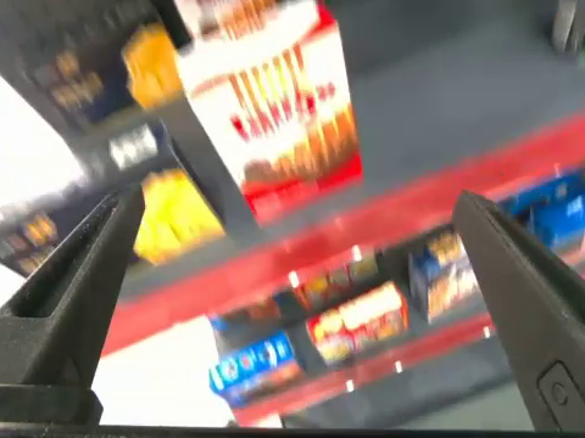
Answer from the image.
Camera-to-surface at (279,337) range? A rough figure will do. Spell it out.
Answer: six hundred millimetres
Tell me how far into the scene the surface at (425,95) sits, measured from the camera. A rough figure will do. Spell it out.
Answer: three hundred seventy-two millimetres
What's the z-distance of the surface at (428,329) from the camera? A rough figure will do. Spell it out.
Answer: six hundred thirty-nine millimetres
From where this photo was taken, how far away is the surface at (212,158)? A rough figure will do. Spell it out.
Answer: three hundred ninety millimetres
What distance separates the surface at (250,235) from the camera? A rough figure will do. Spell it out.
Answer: three hundred thirty millimetres
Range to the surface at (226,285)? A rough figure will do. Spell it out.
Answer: three hundred thirty-one millimetres
